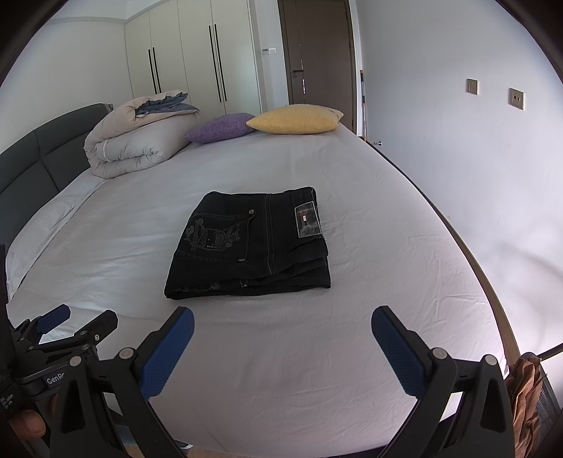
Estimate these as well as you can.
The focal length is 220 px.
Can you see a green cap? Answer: no
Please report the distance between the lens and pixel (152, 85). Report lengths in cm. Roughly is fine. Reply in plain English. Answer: Pixel (152, 85) is at a depth of 187 centimeters.
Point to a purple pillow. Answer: (220, 127)
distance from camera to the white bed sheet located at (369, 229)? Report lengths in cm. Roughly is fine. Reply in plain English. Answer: The image puts the white bed sheet located at (369, 229) at a depth of 37 centimeters.
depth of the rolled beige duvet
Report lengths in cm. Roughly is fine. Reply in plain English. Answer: The distance from the camera to the rolled beige duvet is 87 centimeters.
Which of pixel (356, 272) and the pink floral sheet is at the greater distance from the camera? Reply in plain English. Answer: This image doesn't seem to have a pink floral sheet in it.
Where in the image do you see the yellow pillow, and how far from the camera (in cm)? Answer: (296, 120), 87 centimeters
